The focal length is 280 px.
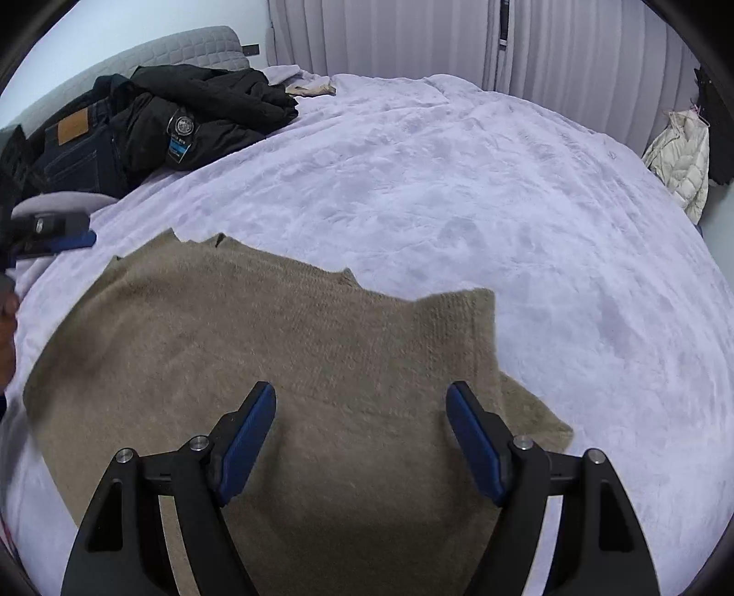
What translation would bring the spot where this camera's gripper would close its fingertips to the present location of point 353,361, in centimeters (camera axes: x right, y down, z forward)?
(-0.5, -0.8, 3.9)

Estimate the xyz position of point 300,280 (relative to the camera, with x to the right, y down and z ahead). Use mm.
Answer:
(-44, -25, 209)

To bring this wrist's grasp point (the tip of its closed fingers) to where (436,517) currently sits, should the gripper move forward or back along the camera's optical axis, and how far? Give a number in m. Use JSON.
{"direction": "back", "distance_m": 0.024}

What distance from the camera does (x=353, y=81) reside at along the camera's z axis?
2.696 feet

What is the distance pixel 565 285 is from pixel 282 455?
0.238 meters

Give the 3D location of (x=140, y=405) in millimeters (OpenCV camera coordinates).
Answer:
(-153, 64, 146)

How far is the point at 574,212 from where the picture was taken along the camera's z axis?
0.833ft

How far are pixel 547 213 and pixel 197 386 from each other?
36.5cm

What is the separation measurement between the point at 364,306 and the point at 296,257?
79mm

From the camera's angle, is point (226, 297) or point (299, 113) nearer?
point (226, 297)

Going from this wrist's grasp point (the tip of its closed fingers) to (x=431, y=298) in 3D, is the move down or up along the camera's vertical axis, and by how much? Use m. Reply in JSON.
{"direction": "up", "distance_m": 0.046}

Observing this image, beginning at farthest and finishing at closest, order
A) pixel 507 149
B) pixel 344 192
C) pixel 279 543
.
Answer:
pixel 507 149, pixel 344 192, pixel 279 543

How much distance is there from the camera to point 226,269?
21.8 cm

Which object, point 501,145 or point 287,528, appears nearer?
point 287,528

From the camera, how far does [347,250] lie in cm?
23.0

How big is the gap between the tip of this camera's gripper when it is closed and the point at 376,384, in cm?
2.9

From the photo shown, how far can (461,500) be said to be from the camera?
0.358 feet

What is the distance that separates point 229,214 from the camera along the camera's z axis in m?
0.276

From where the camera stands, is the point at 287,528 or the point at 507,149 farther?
the point at 507,149

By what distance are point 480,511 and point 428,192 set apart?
0.949 feet

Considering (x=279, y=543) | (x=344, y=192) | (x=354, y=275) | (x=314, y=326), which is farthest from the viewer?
(x=344, y=192)

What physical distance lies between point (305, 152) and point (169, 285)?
0.871 feet

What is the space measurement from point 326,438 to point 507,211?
27.1 centimetres

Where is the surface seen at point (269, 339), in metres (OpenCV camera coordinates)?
(-0.060, 0.018, 0.183)

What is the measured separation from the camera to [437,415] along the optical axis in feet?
0.464

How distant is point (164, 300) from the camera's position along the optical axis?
0.673 feet

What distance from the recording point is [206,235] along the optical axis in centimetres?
26.0
